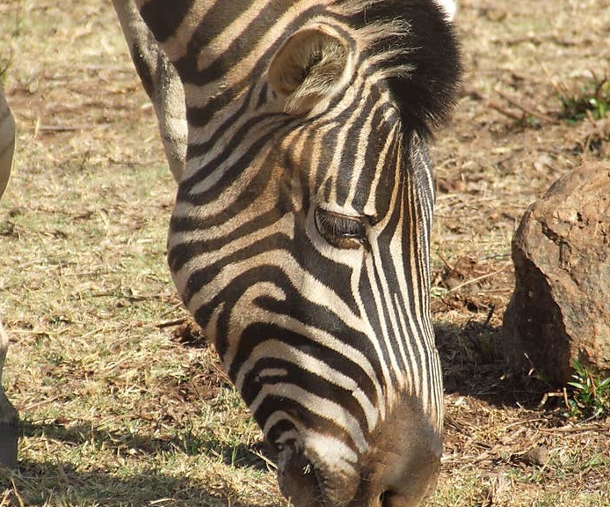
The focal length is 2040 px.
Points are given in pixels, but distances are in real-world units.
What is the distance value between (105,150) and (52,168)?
29.9 inches

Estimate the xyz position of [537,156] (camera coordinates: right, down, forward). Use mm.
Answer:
(1766, -738, 15517)

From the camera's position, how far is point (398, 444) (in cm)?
646

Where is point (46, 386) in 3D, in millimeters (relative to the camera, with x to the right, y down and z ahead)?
(-1311, 675, 10372)

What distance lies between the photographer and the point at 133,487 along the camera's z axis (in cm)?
845

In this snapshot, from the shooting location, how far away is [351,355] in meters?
6.46

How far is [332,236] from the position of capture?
6.43m

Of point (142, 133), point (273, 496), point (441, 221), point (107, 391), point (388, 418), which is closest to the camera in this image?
point (388, 418)

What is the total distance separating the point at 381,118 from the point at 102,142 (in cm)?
1029

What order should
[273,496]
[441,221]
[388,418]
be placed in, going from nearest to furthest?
[388,418], [273,496], [441,221]

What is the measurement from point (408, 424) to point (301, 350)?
42 centimetres

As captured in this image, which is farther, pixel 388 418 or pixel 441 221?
pixel 441 221

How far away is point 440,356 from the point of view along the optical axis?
34.3ft

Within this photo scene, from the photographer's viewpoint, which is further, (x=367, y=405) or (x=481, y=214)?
(x=481, y=214)

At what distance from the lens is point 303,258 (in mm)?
6528

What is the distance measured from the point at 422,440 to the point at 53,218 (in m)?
8.02

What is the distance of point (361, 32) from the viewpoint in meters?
6.69

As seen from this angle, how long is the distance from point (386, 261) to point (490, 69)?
12502 millimetres

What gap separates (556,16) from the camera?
2118cm

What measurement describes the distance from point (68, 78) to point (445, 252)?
7.05 metres

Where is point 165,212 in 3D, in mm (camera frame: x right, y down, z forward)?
(-976, -286, 14340)

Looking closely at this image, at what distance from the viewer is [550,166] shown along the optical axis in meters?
15.2

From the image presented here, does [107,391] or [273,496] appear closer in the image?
[273,496]
